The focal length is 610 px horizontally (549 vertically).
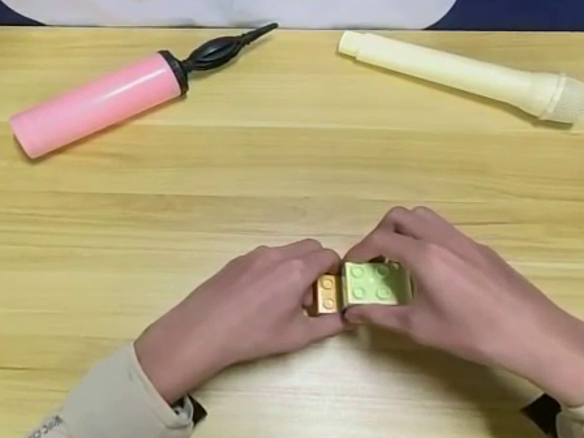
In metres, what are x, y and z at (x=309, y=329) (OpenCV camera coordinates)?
(0.011, 0.084, 0.440)

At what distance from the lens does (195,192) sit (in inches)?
21.67

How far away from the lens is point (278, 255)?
1.430 ft

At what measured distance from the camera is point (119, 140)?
563 mm

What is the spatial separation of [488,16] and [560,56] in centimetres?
8.2

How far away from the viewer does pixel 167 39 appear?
2.026ft

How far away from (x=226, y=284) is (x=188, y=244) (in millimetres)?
114

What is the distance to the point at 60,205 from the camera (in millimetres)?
538

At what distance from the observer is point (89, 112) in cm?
53.3

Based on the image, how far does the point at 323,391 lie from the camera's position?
1.620 feet

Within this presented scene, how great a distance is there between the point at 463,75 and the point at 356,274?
0.27m

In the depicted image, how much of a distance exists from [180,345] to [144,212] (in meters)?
0.18

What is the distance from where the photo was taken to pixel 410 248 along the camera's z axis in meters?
0.40

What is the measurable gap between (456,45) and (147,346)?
0.46 metres

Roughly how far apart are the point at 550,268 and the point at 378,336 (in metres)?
0.16

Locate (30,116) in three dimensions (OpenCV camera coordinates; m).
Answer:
(-0.233, -0.100, 0.516)

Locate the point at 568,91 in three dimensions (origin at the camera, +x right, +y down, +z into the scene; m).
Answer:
(0.242, -0.127, 0.560)

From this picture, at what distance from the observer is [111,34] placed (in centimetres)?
60.7

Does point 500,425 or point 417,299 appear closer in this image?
point 417,299
